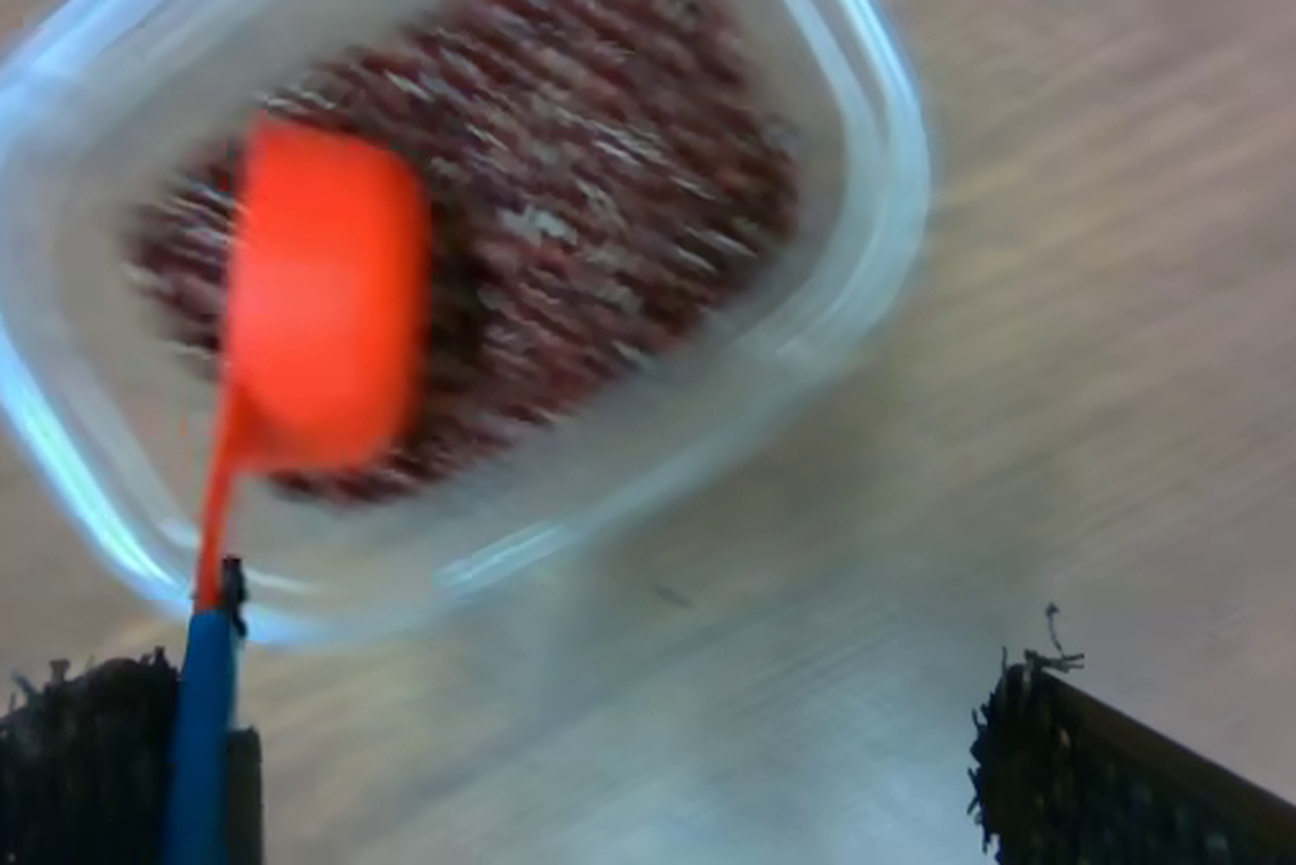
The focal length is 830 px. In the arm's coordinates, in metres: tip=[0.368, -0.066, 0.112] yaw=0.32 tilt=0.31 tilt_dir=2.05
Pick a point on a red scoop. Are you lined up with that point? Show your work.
Red scoop: at (322, 292)
Going straight down, the gripper lands at: (614, 483)
Gap right in the image ≈ -0.048 m
Gap up in the image ≈ 0.048 m
Image right, in the arm's axes = (cos(yaw), sin(yaw)) = (cos(0.32), sin(0.32)) = (0.949, 0.315)
Image up, in the arm's axes = (-sin(yaw), cos(yaw)) = (-0.315, 0.949)
Move = gap right × image right + gap up × image up = -0.048 × (0.949, 0.315) + 0.048 × (-0.315, 0.949) = (-0.061, 0.030) m
Target = tip + move = (0.368, -0.066) + (-0.061, 0.030) = (0.307, -0.036) m
Distance to move = √((-0.061)² + 0.030²) = 0.068 m
Lined up (within 0.02 m)? 0.068 ≥ 0.02, so no
